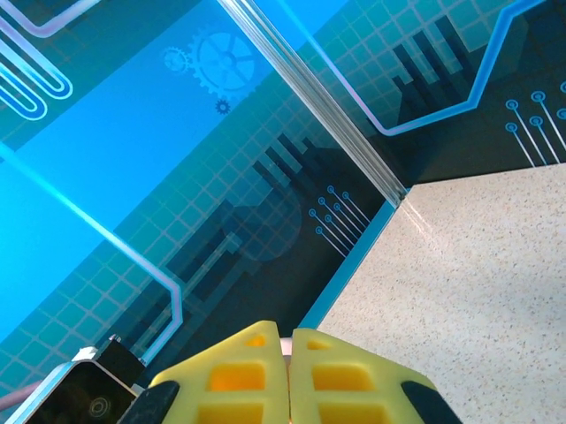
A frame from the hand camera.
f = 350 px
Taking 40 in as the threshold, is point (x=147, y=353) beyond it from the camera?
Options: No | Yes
No
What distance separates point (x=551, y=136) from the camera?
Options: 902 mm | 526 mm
526 mm
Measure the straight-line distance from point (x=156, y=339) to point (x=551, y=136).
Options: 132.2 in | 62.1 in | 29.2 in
29.2 in
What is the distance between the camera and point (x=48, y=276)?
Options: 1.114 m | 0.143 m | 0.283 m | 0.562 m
0.562 m
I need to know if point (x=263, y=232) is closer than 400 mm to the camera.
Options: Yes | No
No
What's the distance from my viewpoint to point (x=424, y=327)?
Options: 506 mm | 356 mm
506 mm
